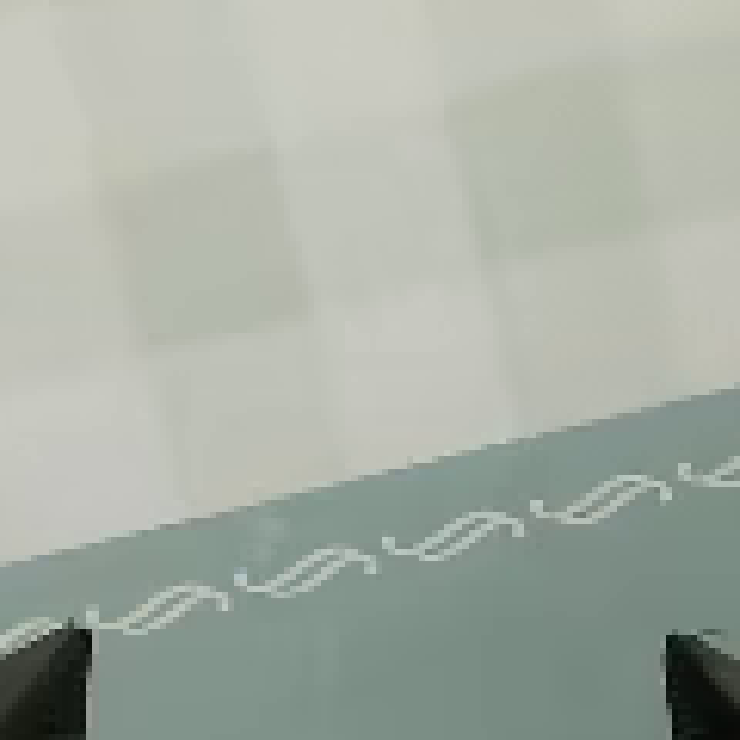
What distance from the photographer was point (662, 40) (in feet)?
1.103

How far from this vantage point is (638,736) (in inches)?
13.78

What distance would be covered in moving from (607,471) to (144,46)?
0.467 ft

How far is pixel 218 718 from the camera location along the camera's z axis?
34.6 cm

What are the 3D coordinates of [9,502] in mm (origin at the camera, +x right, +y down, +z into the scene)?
(-83, 31, 341)

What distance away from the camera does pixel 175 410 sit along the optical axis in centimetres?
34.0

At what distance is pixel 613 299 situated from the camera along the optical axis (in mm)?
341

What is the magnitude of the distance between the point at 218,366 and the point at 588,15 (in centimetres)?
11.5

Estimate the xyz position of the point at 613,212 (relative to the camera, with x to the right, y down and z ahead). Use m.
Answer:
(0.056, -0.036, 0.339)

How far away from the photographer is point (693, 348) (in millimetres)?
343

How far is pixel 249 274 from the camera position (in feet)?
1.110

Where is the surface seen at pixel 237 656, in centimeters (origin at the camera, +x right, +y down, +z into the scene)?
(-3.1, 6.7, 34.5)

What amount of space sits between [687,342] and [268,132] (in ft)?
0.351

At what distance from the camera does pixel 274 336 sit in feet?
1.114

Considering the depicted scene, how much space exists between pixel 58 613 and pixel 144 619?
2.0 centimetres

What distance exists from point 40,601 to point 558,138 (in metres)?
0.160

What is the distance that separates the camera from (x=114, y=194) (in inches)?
13.22

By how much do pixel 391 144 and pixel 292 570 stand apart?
0.100m
